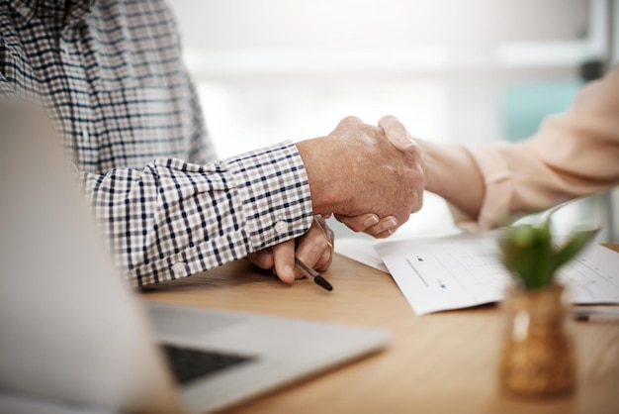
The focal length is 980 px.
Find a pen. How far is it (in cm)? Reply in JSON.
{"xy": [313, 274], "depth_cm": 92.2}
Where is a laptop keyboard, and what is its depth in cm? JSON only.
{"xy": [199, 362], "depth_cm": 69.7}
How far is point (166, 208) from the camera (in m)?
0.915
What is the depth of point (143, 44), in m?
1.349
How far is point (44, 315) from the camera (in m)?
0.654
